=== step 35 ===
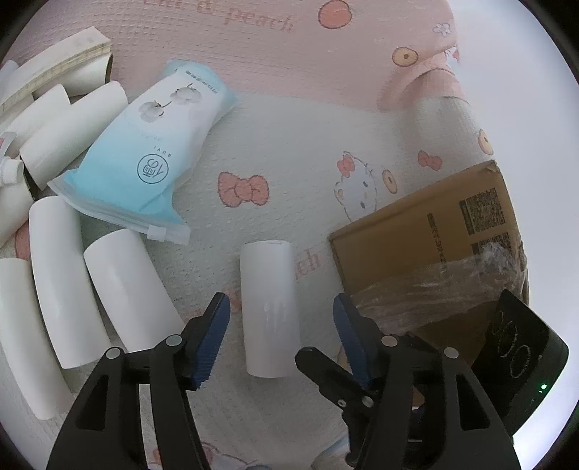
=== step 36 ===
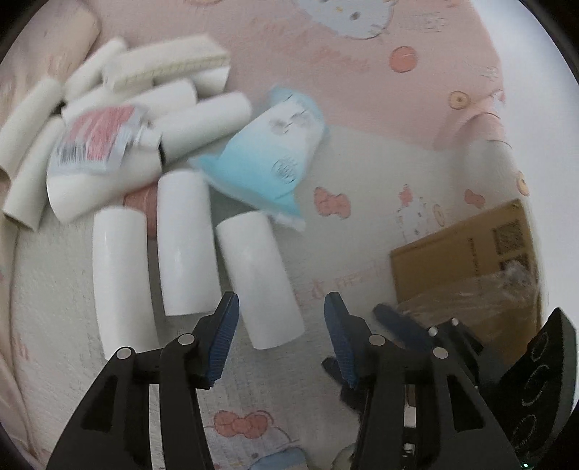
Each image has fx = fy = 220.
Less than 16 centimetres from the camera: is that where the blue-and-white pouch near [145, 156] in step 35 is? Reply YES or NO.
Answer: YES
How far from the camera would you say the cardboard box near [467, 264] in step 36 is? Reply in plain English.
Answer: Looking through the camera, the cardboard box near [467, 264] in step 36 is about 18.7 centimetres away.
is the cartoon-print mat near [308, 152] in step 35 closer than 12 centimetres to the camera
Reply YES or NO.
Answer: NO
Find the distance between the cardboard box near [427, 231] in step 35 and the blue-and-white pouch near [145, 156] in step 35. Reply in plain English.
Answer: The distance from the cardboard box near [427, 231] in step 35 to the blue-and-white pouch near [145, 156] in step 35 is 22.4 centimetres.
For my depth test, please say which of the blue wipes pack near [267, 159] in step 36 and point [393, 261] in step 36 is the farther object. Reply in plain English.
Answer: Of the pair the blue wipes pack near [267, 159] in step 36 and point [393, 261] in step 36, the one farther out is point [393, 261] in step 36.
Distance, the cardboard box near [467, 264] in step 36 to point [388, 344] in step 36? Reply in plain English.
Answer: The segment joining the cardboard box near [467, 264] in step 36 and point [388, 344] in step 36 has a length of 20.0 centimetres.
